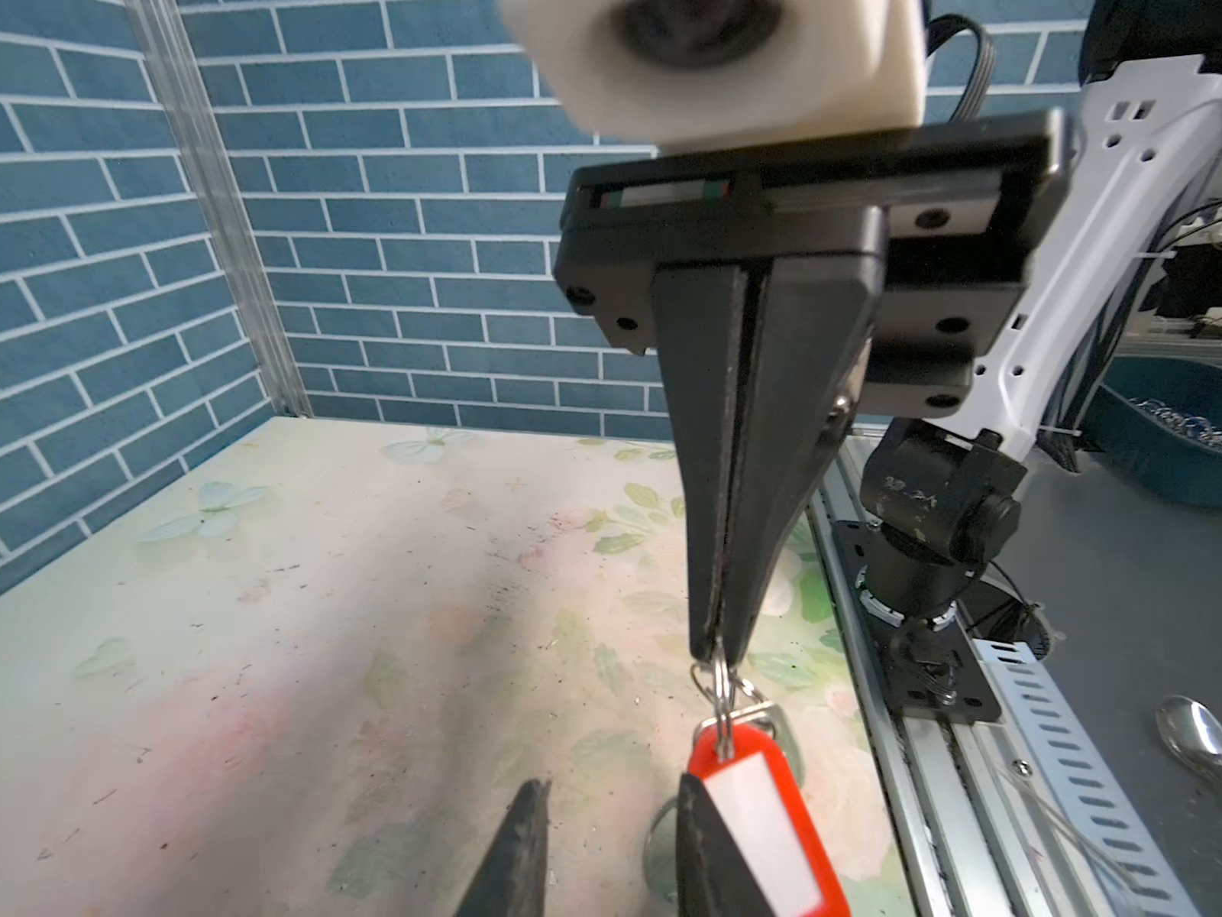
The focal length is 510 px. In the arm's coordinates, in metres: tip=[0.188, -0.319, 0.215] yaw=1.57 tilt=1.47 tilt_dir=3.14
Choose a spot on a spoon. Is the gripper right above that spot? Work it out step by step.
Spoon: at (1193, 733)
Where the gripper would land: below the image
Offset right in the image ≈ 0.360 m
Offset up in the image ≈ 0.137 m
Image right, in the arm's axes = (cos(yaw), sin(yaw)) = (cos(1.57), sin(1.57)) = (0.001, 1.000)
Image up, in the arm's axes = (-sin(yaw), cos(yaw)) = (-1.000, 0.001)
Move = offset right × image right + offset up × image up = 0.360 × (0.001, 1.000) + 0.137 × (-1.000, 0.001) = (-0.137, 0.360) m
New position = tip + move = (0.188, -0.319) + (-0.137, 0.360) = (0.051, 0.041) m
Length of the move = √((-0.137)² + 0.360²) = 0.385 m
Lined up (within 0.02 m)? 0.385 ≥ 0.02, so no
